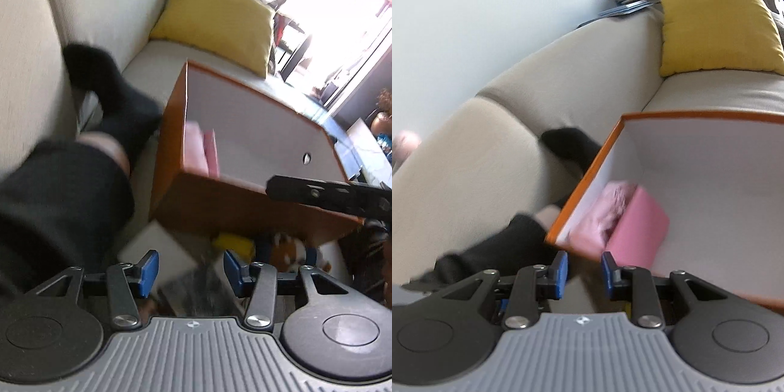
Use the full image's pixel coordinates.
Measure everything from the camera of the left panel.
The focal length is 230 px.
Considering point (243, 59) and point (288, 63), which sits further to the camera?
point (288, 63)

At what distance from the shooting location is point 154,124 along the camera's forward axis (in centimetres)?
34.8

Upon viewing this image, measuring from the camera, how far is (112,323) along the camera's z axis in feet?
0.191

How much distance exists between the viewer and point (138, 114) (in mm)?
308

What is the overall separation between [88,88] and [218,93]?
0.210 m

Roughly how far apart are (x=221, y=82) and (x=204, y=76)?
0.029 m

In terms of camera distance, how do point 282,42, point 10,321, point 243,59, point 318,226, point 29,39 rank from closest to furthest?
point 10,321 < point 29,39 < point 318,226 < point 243,59 < point 282,42

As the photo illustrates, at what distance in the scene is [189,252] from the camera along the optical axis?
27.4 centimetres

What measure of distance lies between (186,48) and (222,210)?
66.7 cm

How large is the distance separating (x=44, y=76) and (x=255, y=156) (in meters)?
0.385

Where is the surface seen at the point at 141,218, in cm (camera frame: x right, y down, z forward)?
(-6.7, 2.7, 27.5)

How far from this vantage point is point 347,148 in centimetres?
219.3

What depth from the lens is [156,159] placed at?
1.068 ft

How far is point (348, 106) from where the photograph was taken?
2358mm

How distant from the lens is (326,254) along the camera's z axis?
395mm

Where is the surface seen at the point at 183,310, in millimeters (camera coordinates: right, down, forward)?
(-11, 109, 199)

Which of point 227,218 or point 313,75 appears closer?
point 227,218
